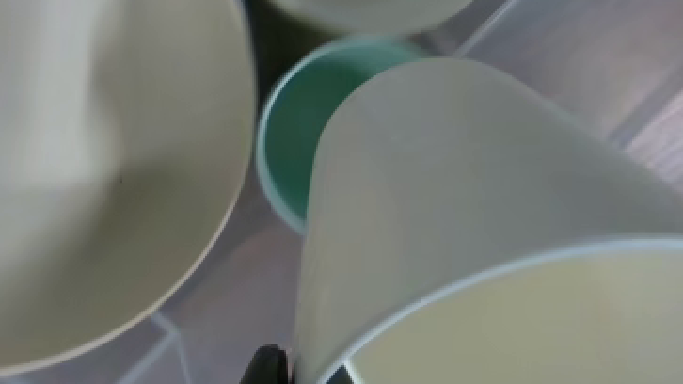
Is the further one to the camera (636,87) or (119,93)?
(636,87)

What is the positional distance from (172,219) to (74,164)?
2.13 inches

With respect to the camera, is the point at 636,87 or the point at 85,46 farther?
the point at 636,87

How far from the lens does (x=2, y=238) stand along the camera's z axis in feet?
0.847

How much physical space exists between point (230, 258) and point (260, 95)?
8.7cm

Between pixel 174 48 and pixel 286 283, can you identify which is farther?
pixel 286 283

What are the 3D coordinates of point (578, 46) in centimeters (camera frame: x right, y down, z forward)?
(13.1, -8.1, 34.3)

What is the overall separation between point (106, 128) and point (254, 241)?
97mm

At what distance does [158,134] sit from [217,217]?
0.053 m

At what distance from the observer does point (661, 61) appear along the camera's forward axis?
1.179ft

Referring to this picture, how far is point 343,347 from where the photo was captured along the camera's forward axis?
7.9 centimetres

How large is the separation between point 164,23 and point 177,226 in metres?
0.085

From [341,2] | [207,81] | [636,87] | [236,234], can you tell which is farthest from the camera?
[636,87]

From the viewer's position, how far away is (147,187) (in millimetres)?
266

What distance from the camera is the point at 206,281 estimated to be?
31.9 cm

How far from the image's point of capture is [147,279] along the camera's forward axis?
0.244 metres

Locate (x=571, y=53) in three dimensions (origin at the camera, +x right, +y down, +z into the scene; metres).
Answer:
(0.127, -0.077, 0.343)

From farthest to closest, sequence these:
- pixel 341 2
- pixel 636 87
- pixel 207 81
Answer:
pixel 636 87 → pixel 341 2 → pixel 207 81

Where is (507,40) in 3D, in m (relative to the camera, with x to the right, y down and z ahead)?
(0.089, -0.082, 0.332)

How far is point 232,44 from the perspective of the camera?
23.3cm

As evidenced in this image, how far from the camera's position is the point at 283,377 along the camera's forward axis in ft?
0.275

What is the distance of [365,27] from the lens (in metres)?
0.282

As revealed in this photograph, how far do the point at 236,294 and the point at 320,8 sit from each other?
0.505 feet
